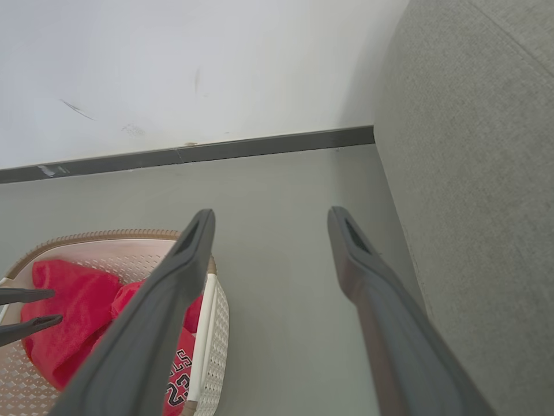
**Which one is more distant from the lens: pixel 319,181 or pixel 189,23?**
Pixel 319,181

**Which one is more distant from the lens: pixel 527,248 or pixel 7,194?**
Pixel 7,194

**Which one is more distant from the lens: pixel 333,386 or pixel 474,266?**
Pixel 333,386

